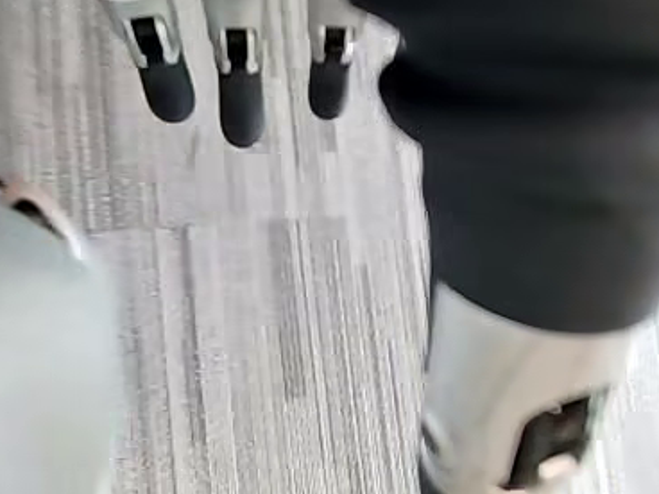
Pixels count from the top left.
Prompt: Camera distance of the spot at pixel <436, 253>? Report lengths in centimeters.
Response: About 7.5 cm.

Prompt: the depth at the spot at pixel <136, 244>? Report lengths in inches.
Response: 21.7 in.

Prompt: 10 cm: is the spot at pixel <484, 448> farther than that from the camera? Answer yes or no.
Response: No.

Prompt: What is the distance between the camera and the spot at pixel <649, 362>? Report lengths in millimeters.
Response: Roughly 1019 mm from the viewpoint.

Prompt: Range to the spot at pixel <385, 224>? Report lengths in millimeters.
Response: It's roughly 731 mm from the lens.

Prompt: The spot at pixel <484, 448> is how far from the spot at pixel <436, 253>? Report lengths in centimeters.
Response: Roughly 2.8 cm in a straight line.

